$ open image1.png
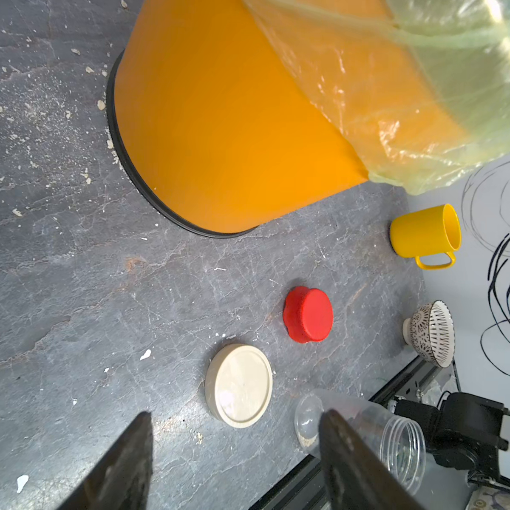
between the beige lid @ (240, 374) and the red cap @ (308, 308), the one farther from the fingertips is the red cap.
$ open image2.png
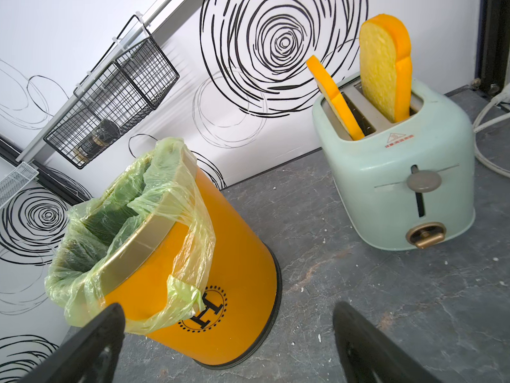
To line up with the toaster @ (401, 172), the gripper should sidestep right.
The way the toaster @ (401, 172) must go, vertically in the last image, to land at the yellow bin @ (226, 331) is down.
